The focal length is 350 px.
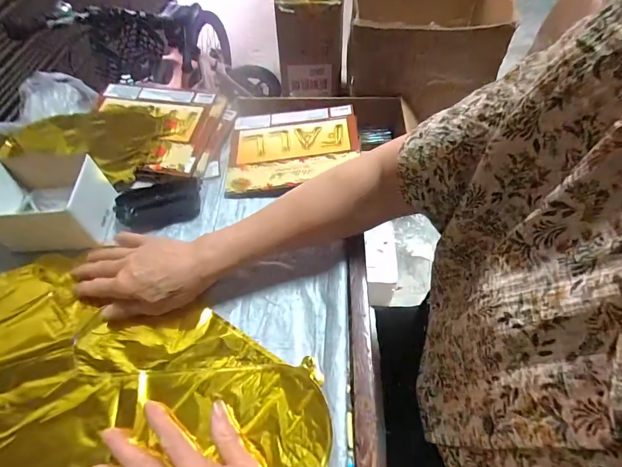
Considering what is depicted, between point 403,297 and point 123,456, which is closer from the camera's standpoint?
point 123,456

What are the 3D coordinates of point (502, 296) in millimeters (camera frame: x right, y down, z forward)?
(134, 44, 247)

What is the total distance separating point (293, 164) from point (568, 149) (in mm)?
342

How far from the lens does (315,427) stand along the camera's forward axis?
32.6 centimetres

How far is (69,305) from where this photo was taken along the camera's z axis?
41.2 centimetres

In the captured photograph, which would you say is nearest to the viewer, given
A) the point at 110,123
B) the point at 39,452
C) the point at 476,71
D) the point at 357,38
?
the point at 39,452

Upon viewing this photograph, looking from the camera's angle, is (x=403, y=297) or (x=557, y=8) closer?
(x=403, y=297)

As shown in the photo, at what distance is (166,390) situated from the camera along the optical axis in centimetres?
36.1

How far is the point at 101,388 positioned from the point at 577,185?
1.444 feet

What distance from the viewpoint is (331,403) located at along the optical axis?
0.338 metres

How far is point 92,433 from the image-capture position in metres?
0.342

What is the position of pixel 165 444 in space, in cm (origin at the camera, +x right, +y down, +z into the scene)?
(-12.9, 18.8, 31.5)

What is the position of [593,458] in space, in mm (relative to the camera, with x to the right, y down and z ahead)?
(144, 114, 180)

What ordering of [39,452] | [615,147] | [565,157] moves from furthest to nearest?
1. [39,452]
2. [565,157]
3. [615,147]

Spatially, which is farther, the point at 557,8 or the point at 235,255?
the point at 557,8

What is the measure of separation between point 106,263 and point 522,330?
41.5 cm

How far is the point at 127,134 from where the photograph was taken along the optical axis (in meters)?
0.541

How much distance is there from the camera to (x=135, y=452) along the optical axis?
318 mm

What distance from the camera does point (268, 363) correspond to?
0.365m

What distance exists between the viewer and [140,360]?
373 millimetres

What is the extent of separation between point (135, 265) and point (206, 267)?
0.082 metres

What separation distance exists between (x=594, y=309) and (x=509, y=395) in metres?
0.079

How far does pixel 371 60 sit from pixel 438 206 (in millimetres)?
1059
